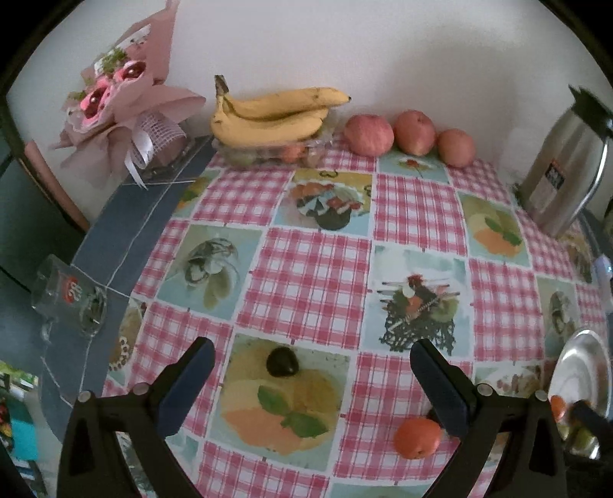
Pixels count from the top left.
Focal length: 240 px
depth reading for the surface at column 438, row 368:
79 mm
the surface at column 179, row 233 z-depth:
294 mm
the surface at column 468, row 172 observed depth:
316 mm
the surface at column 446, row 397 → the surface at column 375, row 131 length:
346 mm
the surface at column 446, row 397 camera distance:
69 mm
